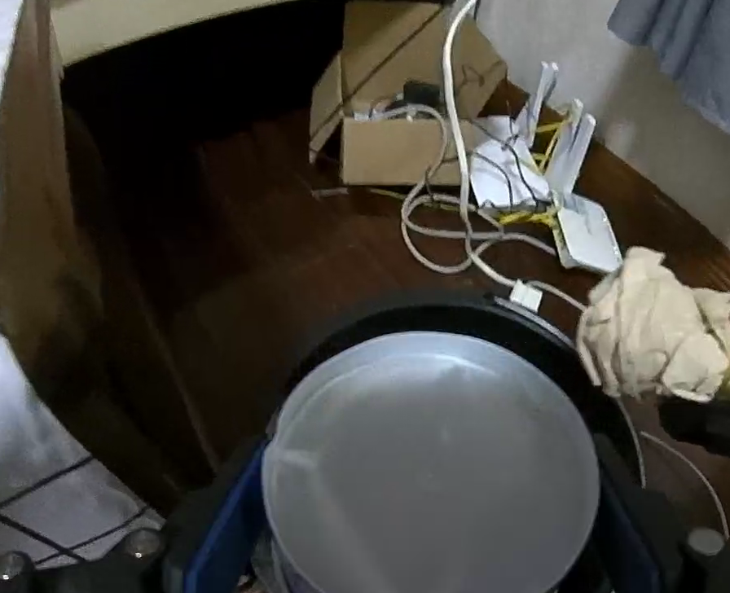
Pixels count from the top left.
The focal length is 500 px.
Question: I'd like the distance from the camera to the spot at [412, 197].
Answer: Roughly 74.4 cm.

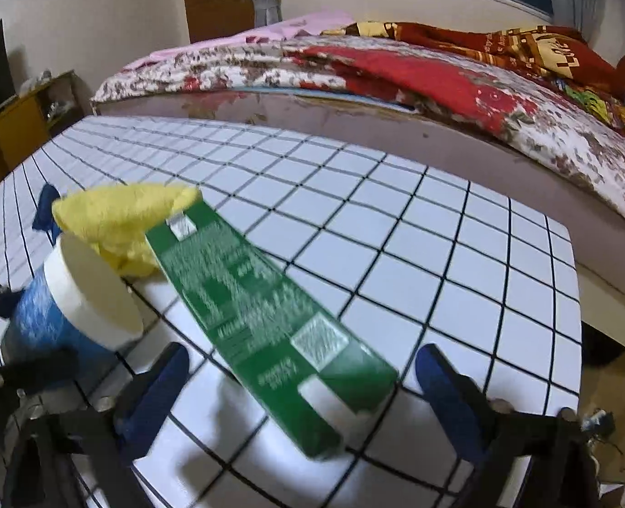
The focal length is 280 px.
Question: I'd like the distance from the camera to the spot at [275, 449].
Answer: Roughly 10.3 cm.

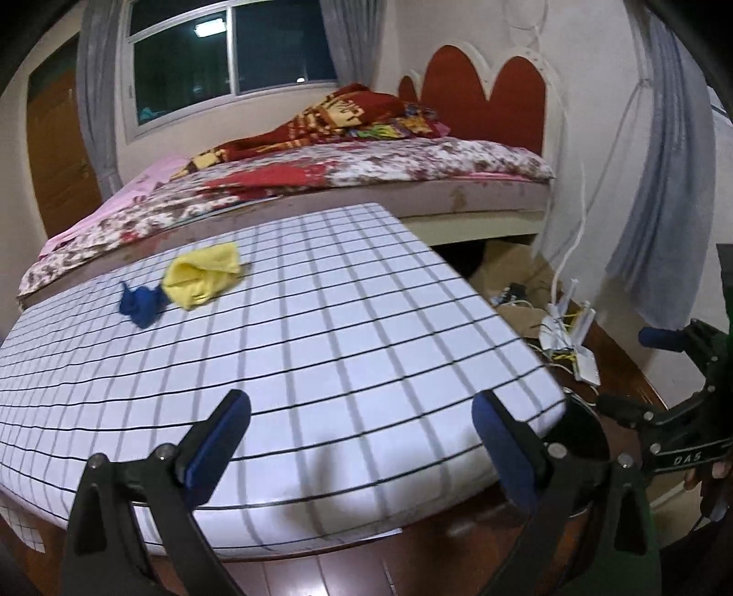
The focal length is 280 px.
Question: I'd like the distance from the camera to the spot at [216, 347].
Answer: Roughly 26.9 cm.

